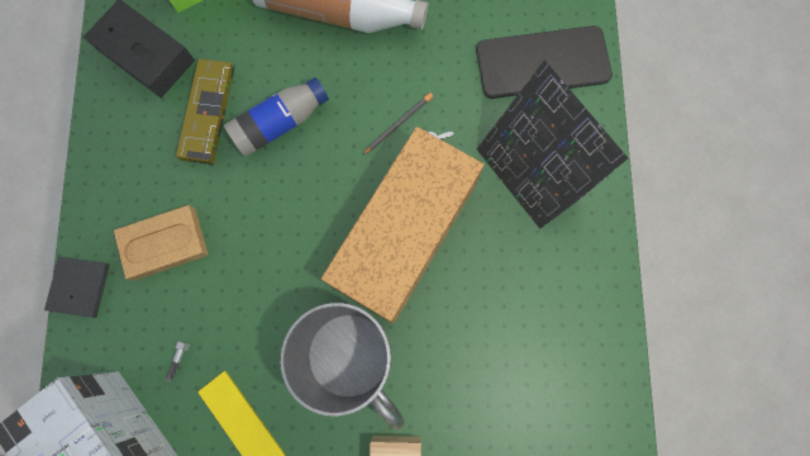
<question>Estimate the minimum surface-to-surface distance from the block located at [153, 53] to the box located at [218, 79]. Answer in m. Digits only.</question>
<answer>0.012</answer>
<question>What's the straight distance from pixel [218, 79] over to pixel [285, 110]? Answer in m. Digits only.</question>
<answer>0.102</answer>
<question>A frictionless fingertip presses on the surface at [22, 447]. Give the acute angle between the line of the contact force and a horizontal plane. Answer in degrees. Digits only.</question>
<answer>90</answer>
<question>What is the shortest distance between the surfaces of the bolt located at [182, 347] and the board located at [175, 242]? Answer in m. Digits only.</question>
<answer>0.081</answer>
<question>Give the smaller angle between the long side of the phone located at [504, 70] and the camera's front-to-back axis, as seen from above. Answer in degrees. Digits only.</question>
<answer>87</answer>
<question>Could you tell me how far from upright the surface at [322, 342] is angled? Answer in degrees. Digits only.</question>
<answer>89</answer>
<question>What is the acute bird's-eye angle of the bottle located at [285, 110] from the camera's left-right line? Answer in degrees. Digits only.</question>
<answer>33</answer>
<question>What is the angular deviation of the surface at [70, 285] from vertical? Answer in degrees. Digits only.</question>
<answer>90</answer>
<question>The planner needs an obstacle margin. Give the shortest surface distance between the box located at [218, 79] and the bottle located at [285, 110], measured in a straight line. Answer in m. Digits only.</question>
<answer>0.013</answer>
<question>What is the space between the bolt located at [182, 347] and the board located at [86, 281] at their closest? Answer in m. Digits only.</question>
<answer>0.097</answer>
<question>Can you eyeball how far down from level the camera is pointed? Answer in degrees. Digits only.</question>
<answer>78</answer>
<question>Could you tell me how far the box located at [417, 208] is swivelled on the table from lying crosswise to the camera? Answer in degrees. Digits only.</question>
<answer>59</answer>
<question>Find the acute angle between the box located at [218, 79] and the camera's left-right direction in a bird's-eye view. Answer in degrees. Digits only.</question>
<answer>82</answer>
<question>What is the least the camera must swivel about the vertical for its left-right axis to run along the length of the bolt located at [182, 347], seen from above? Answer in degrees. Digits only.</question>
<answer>72</answer>
